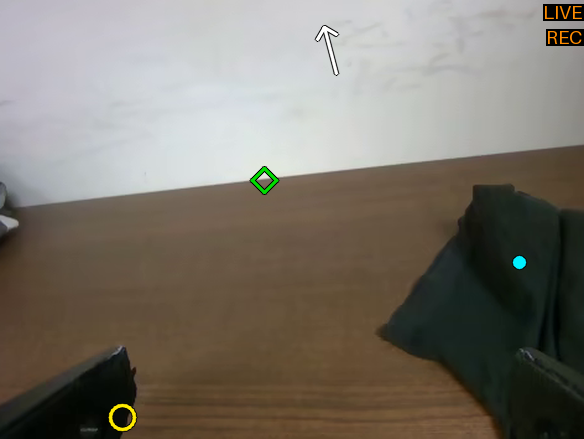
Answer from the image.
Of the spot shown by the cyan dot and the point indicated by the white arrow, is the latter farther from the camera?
yes
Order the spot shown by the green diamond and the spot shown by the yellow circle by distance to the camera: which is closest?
the spot shown by the yellow circle
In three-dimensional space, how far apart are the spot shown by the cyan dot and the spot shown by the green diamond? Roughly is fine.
approximately 41 centimetres
